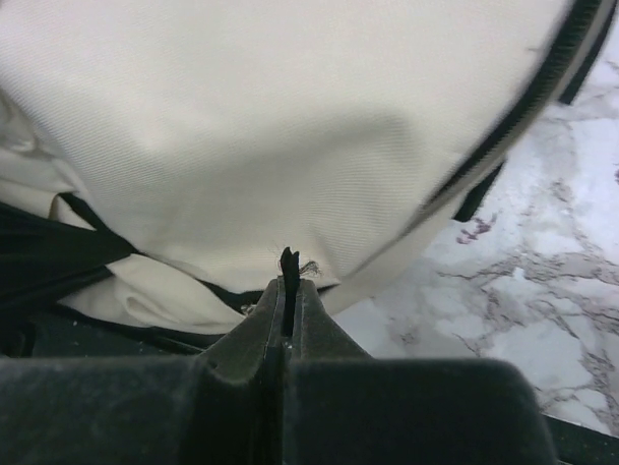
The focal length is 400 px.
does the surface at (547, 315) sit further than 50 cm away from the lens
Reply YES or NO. NO
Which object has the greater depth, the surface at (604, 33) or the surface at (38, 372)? the surface at (604, 33)
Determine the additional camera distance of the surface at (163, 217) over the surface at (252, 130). about 3.5 cm
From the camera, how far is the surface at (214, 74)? about 13.2 cm
